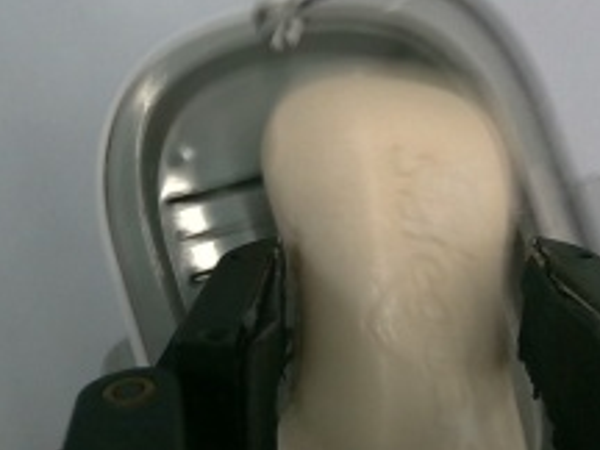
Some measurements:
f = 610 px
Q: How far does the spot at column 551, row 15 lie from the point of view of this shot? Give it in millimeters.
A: approx. 176 mm
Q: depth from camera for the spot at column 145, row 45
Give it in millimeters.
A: approx. 169 mm
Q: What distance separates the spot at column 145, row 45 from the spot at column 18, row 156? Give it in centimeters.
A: approx. 4.4 cm
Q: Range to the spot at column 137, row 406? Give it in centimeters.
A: approx. 6.6 cm
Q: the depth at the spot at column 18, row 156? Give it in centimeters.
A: approx. 16.4 cm
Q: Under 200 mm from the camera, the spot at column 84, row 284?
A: yes
